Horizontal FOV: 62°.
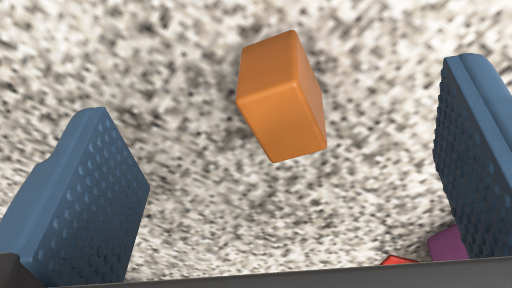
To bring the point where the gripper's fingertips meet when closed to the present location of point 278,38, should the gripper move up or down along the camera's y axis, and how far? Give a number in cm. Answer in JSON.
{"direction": "up", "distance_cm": 3.4}

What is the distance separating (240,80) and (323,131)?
34mm

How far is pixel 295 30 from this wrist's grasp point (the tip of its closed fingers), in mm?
45

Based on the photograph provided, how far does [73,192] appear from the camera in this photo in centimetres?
10.5

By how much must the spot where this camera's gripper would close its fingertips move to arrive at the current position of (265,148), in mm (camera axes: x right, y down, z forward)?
(-2, 5, 19)

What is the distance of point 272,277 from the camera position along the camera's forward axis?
6.7 centimetres

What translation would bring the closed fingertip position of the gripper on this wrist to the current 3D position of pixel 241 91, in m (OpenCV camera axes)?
(-0.010, -0.013, 0.007)

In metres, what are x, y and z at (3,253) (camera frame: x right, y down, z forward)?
(-0.053, 0.023, 0.089)

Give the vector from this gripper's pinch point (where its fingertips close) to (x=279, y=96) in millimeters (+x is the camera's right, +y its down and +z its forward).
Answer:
(2, -11, 2)

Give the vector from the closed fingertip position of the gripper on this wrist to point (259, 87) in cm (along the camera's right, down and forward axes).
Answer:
(-0.4, -1.4, 0.5)

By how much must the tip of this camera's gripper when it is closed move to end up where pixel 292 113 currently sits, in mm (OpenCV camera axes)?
(6, -6, 7)

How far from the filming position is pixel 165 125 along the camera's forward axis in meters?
0.190

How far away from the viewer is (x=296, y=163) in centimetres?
20.3

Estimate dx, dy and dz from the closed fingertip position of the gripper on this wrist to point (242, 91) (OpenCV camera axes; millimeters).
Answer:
(-10, -13, 7)

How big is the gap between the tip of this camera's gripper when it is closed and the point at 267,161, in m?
0.073

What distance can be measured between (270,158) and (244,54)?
3.9cm

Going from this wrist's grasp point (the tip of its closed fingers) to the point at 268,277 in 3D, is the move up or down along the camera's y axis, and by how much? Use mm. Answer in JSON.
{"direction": "down", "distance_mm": 25}

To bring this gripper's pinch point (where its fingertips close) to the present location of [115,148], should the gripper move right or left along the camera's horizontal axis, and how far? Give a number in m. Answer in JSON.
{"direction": "left", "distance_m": 0.048}

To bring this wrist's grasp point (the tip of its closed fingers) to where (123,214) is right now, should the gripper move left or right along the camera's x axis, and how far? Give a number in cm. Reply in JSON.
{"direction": "left", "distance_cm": 4.6}

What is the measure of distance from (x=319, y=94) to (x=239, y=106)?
0.132 ft
